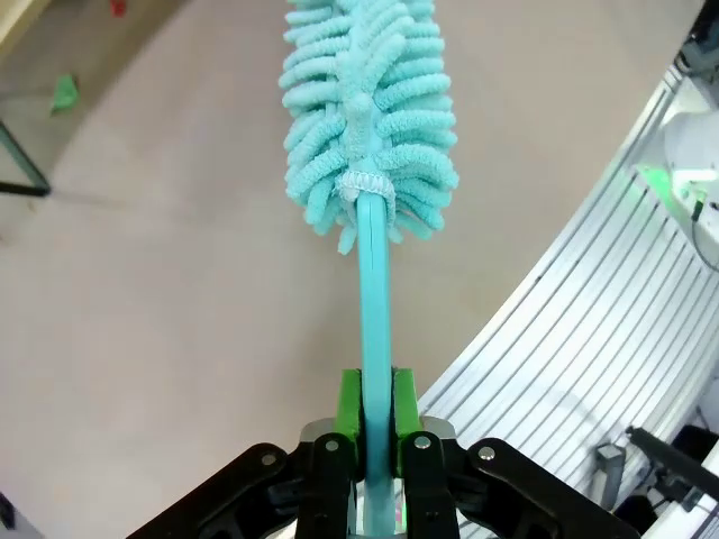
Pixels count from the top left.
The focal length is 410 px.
Compare the depth of the handle @ 373,304 and the spot at pixel 143,39. Which is farther?
Answer: The spot at pixel 143,39, it's more distant.
Which is closest to the camera between the spot at pixel 69,426 and the spot at pixel 296,82?
Answer: That's the spot at pixel 296,82.
Is the spot at pixel 153,107 more distant from the camera than 0.2 metres? (Y/N)
Answer: Y
What's the z-distance of the spot at pixel 340,36 from the camera?
Answer: 0.136 metres or so.
depth from camera for the spot at pixel 126,160
Answer: 0.312 metres or so.
Say the depth of the spot at pixel 46,404.
Answer: Close to 0.323 metres.
Find the distance between the handle @ 373,304 and the spot at pixel 46,404.
Answer: My estimate is 0.413 metres.
